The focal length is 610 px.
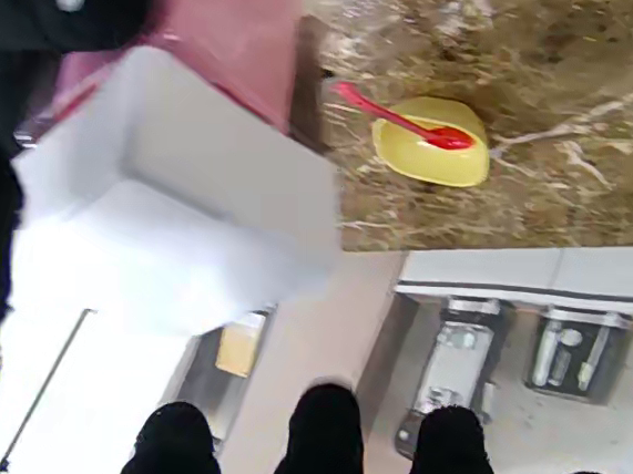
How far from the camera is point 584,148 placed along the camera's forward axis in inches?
19.64

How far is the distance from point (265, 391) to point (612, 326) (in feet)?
1.737

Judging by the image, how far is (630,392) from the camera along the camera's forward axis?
0.642 metres

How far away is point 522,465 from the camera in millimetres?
670

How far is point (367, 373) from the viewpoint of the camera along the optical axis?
883 mm

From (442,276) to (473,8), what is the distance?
51.6 cm

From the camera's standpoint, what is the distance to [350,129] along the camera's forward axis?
583mm

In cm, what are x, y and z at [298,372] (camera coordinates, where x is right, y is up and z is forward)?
(-3.0, -21.6, 95.8)

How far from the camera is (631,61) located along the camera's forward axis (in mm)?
407

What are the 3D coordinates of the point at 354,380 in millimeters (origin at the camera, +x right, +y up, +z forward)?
(52, -209, 883)

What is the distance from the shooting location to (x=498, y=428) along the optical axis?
2.338 ft

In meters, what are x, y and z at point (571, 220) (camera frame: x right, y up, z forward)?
(0.244, 0.015, 0.606)

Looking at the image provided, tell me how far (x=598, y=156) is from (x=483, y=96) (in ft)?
0.352

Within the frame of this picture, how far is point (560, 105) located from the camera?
1.518ft

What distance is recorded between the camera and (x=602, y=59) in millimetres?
412
